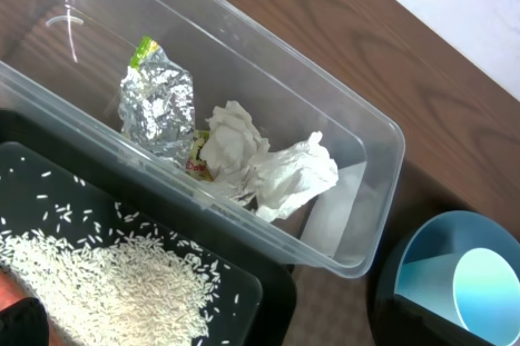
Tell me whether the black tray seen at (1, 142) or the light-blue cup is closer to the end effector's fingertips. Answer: the black tray
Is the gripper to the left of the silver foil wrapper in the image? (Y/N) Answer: N
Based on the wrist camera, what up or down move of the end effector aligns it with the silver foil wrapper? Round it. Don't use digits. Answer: up two centimetres
